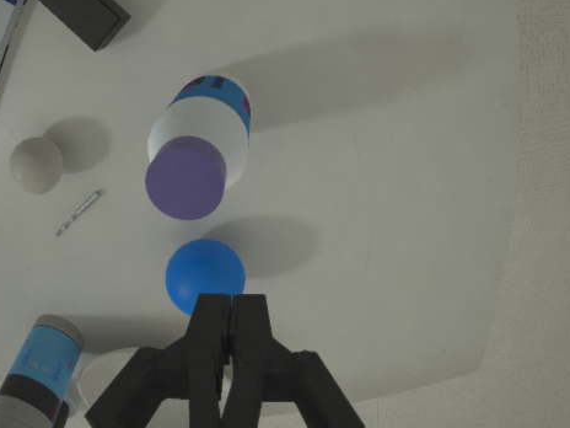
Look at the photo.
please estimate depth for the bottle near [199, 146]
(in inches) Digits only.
5.4
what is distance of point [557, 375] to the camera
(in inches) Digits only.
69.7
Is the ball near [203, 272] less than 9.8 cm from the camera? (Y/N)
N.
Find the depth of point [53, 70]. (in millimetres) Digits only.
212
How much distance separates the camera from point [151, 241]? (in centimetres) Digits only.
28.5
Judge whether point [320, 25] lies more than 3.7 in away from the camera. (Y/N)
Y.
